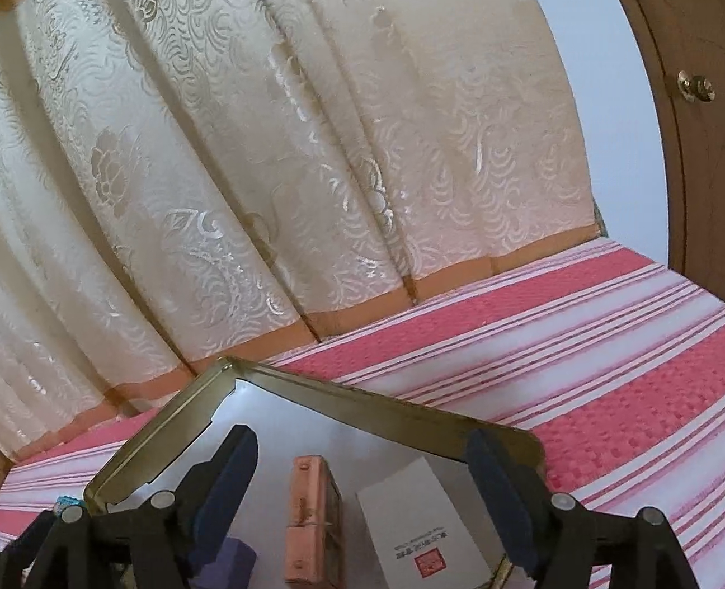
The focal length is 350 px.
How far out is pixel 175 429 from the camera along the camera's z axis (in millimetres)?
267

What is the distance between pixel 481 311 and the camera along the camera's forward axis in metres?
0.316

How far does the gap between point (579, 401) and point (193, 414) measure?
321mm

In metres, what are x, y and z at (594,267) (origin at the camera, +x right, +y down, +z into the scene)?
(0.248, -0.037, 0.308)

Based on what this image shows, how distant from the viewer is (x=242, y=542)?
0.151 metres

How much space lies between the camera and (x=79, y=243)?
274mm

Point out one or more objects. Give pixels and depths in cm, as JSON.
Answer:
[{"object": "striped cloth", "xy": [636, 379], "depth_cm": 17.6}]

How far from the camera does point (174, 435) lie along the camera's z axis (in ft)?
0.868

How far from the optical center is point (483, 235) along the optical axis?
0.343 metres

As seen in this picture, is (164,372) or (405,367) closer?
(405,367)

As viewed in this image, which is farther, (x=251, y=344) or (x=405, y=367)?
(x=251, y=344)

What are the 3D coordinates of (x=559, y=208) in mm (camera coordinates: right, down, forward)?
(222, -104, 337)

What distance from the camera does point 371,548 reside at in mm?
143

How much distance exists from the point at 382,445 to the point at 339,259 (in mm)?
189

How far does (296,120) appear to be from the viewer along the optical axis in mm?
263

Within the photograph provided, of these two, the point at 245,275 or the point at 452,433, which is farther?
the point at 245,275

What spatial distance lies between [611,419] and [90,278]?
47.7 centimetres

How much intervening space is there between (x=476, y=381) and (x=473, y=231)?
0.537ft
